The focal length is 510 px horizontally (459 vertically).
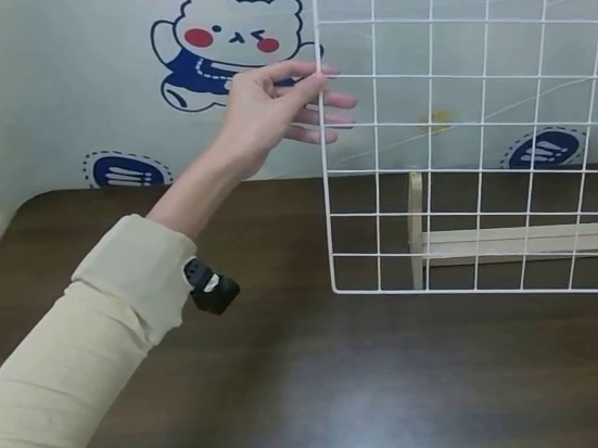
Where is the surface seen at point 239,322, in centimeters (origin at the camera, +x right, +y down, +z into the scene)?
(-7.1, 13.7, 70.5)

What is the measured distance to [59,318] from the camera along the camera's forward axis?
356 millimetres

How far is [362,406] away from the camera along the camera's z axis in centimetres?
60.0

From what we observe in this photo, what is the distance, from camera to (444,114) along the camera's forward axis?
0.695 meters

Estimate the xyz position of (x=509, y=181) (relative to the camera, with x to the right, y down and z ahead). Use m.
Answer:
(0.473, -0.103, 1.093)

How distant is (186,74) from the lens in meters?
0.638

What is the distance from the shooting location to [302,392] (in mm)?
624

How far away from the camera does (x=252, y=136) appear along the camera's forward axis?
419 mm

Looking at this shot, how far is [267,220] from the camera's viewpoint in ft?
2.642

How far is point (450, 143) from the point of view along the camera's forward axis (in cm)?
77.3

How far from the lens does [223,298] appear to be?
441 millimetres

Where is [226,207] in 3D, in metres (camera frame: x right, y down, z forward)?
(-0.107, -0.029, 0.832)
